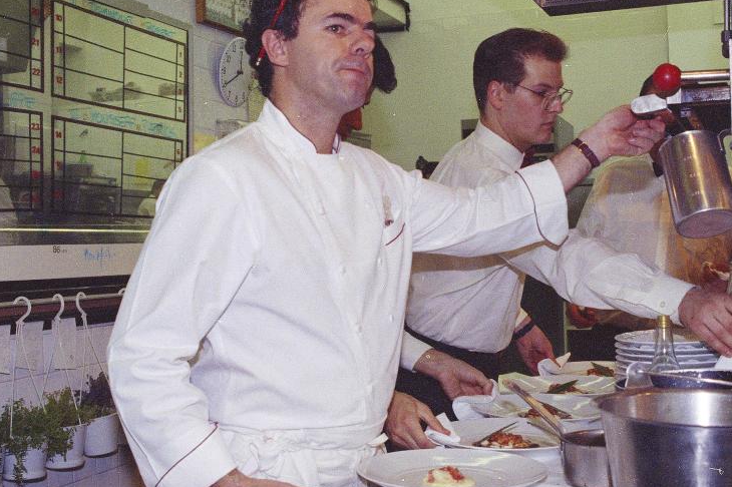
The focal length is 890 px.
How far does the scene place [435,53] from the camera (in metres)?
6.57

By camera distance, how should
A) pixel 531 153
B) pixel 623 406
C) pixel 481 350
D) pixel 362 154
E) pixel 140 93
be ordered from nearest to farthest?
pixel 623 406 → pixel 362 154 → pixel 481 350 → pixel 140 93 → pixel 531 153

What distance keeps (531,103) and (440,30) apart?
11.9 ft

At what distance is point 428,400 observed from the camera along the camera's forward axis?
279 centimetres

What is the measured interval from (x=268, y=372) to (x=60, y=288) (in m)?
1.74

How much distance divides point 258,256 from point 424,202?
598 millimetres

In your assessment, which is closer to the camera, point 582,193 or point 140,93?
point 140,93

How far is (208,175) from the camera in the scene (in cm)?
166

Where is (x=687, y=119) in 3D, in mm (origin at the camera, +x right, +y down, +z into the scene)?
(590, -227, 1630)

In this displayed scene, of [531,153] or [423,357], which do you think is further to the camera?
[531,153]

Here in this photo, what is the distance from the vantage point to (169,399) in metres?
1.51

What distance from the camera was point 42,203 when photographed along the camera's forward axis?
10.1 feet

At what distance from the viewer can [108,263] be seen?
3.40 m

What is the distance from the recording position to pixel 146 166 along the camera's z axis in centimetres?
365

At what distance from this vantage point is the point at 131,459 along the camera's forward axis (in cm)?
349

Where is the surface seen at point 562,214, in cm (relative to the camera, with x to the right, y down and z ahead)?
(46, -7, 208)

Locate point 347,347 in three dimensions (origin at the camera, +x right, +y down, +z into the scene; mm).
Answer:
(-37, 204, 1750)

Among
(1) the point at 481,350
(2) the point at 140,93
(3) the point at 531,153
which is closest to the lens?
(1) the point at 481,350

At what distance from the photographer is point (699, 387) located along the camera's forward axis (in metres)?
1.27

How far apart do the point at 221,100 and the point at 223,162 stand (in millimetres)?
2550

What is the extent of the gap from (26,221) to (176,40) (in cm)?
121

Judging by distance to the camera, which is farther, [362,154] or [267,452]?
[362,154]

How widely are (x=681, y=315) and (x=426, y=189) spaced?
25.8 inches
